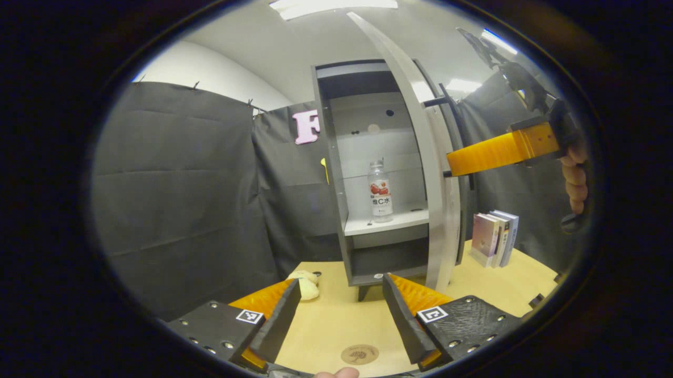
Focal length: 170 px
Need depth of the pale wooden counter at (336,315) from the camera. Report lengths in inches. about 18.2 in
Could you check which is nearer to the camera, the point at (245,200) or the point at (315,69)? the point at (315,69)
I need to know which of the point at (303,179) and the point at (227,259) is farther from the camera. the point at (303,179)
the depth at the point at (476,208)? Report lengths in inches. about 34.5 in
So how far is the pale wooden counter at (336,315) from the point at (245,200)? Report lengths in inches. about 37.9 in
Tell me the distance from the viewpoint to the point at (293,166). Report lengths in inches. about 46.4 in
